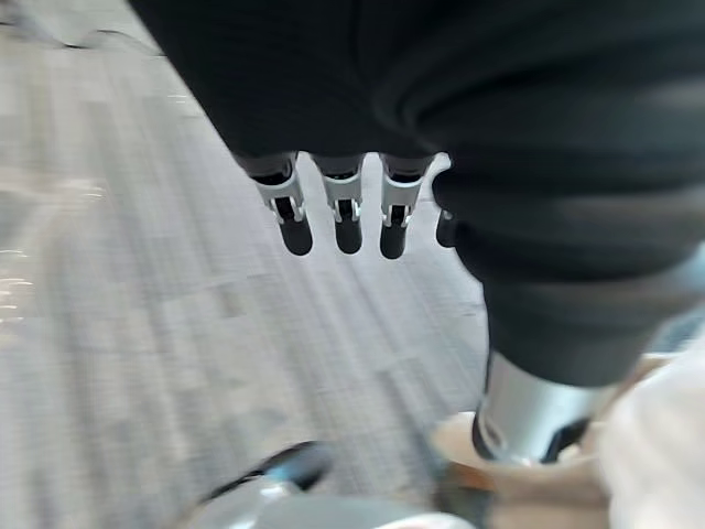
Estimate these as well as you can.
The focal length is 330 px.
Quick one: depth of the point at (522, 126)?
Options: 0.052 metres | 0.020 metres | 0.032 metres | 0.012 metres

0.052 metres

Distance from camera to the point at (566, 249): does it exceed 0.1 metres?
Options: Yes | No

No

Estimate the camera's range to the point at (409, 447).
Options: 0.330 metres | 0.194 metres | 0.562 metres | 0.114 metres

0.562 metres

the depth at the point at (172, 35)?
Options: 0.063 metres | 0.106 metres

0.063 metres

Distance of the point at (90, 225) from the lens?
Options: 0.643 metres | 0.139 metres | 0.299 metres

0.643 metres

